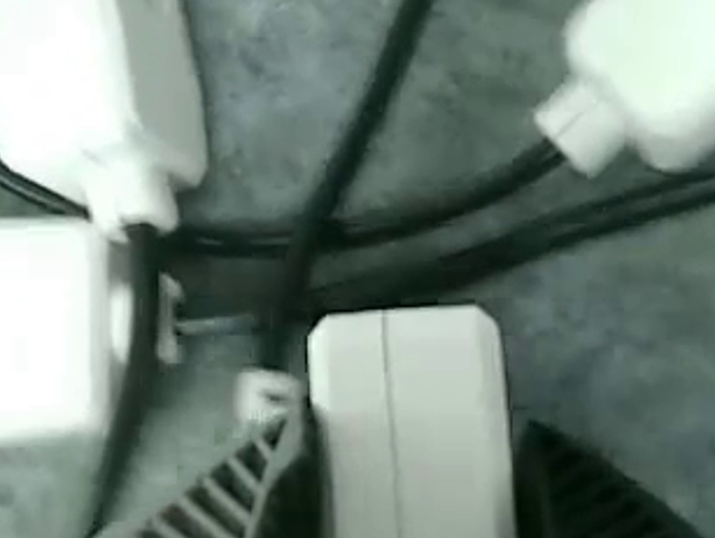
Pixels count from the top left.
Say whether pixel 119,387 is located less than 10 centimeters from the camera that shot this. no
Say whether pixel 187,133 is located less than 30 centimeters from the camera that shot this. yes
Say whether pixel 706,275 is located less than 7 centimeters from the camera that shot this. no
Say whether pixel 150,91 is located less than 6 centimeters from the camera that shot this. no
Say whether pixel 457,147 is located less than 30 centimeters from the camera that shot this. yes
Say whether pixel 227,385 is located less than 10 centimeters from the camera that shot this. no
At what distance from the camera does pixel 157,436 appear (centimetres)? about 16.0 centimeters
